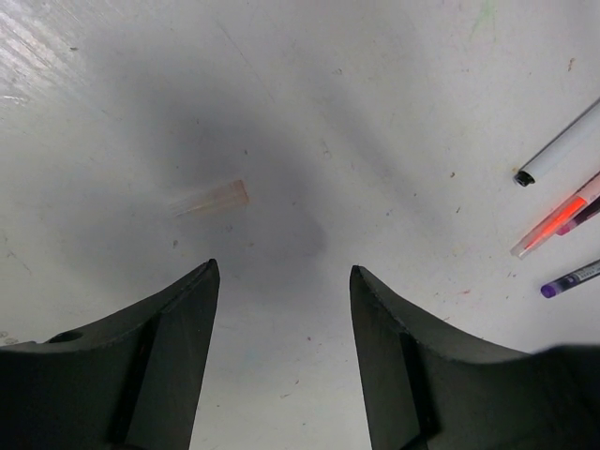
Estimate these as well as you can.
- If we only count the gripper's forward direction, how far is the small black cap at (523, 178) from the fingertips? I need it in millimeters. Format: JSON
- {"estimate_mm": 72}
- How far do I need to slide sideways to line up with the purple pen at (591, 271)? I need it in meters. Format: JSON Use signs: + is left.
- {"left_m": -0.238}
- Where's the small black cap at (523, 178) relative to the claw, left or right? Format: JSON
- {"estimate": "right"}
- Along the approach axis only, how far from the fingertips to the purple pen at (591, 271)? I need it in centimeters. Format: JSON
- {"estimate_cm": 7.9}
